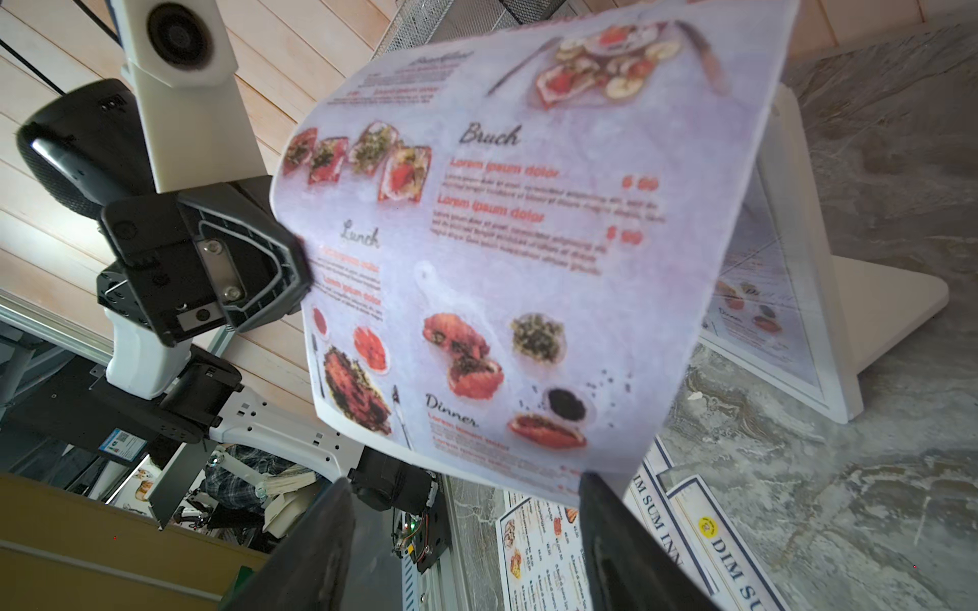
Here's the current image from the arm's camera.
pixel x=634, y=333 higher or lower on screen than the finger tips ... Higher.
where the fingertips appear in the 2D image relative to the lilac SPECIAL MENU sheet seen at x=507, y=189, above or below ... Below.
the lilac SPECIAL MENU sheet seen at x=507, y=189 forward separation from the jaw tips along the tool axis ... 20 mm.
